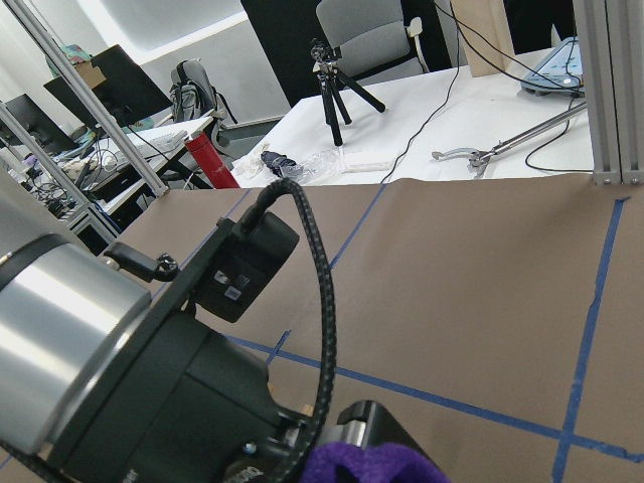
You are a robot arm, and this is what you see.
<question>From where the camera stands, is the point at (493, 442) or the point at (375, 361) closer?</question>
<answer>The point at (493, 442)</answer>
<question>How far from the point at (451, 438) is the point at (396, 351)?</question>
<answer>About 5.4 inches</answer>
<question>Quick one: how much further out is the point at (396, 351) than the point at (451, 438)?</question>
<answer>About 4.6 inches</answer>
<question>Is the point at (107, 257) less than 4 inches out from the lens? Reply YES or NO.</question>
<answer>NO</answer>
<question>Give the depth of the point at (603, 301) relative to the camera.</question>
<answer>About 20.9 inches</answer>
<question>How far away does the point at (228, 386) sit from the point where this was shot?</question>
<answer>About 7.7 inches</answer>
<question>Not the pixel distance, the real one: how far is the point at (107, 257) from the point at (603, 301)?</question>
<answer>About 20.6 inches</answer>
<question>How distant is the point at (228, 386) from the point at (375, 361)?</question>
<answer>About 17.3 inches</answer>
